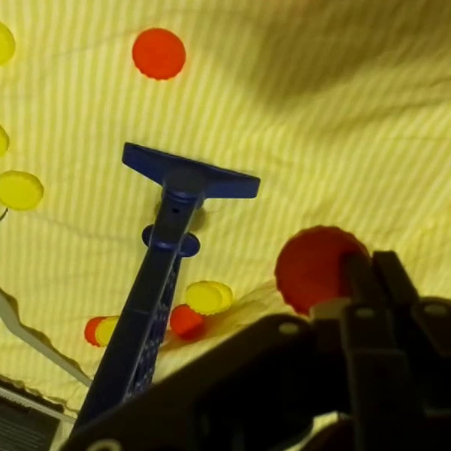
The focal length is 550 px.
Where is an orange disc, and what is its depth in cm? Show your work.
Position in the image: (158, 45)
Edge pixels: (132, 53), (185, 53)
Span in the image = 185 - 132 = 53 px
True span ~ 3.2 cm
Distance from the camera = focal length * true span / span in the image = 550 * 3.2 / 53 = 33.2 cm
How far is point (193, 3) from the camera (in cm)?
31.8
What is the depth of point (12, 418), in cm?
53.5
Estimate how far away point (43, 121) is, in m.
0.37
